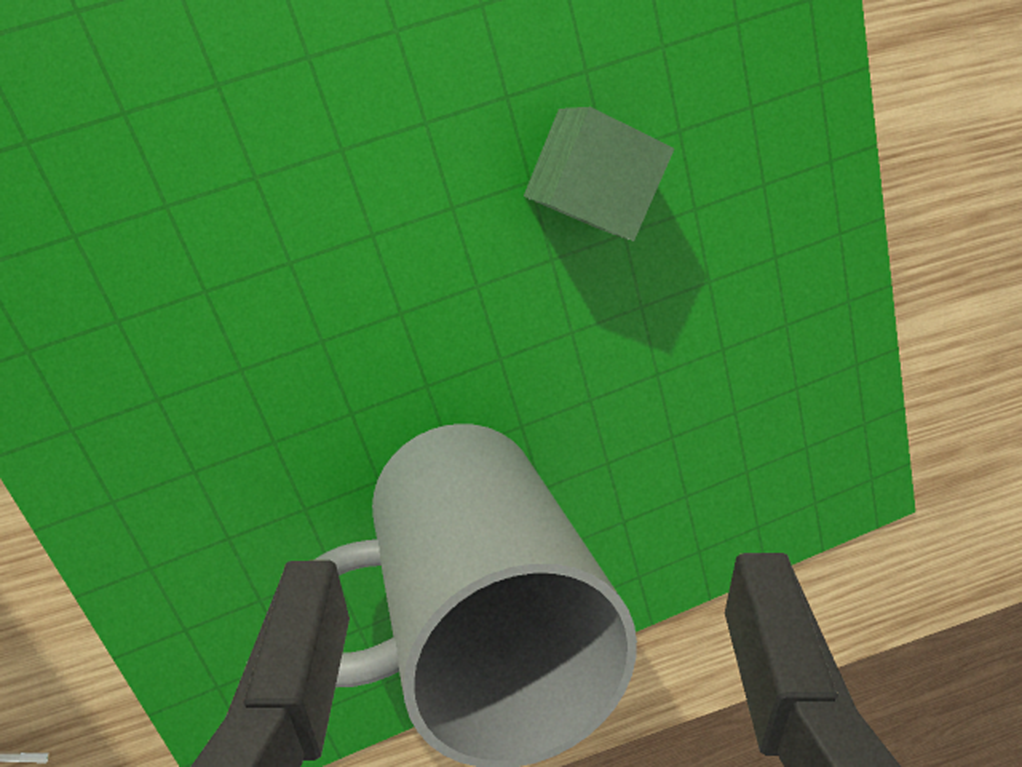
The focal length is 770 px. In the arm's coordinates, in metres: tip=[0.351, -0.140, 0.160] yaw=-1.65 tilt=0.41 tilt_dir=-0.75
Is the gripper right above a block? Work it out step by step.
Block: pixel (599, 171)
Spot straight below the gripper: (406, 329)
Offset right in the picture ~ 0.066 m
Offset up in the picture ~ 0.058 m
Picture right, in the arm's axes = (cos(yaw), sin(yaw)) = (cos(-1.65), sin(-1.65)) = (-0.079, -0.997)
Picture up, in the arm's axes = (-sin(yaw), cos(yaw)) = (0.997, -0.079)
Move = offset right * picture right + offset up * picture up = 0.066 * (-0.079, -0.997) + 0.058 * (0.997, -0.079) = (0.053, -0.070) m
Goal = tip + move = (0.351, -0.140) + (0.053, -0.070) = (0.404, -0.210) m
Distance to move = sqrt(0.053**2 + (-0.070)**2) = 0.088 m
Lined up (within 0.02 m)? 0.088 >= 0.02, so no
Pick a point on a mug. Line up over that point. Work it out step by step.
Mug: pixel (507, 636)
Spot straight below the gripper: (406, 329)
Offset right in the picture ~ 0.024 m
Offset up in the picture ~ -0.107 m
Picture right, in the arm's axes = (cos(yaw), sin(yaw)) = (cos(-1.65), sin(-1.65)) = (-0.079, -0.997)
Picture up, in the arm's axes = (-sin(yaw), cos(yaw)) = (0.997, -0.079)
Move = offset right * picture right + offset up * picture up = 0.024 * (-0.079, -0.997) + (-0.107) * (0.997, -0.079) = (-0.109, -0.015) m
Goal = tip + move = (0.351, -0.140) + (-0.109, -0.015) = (0.242, -0.155) m
Distance to move = sqrt((-0.109)**2 + (-0.015)**2) = 0.110 m
Lined up already (within 0.02 m)? 0.110 >= 0.02, so no
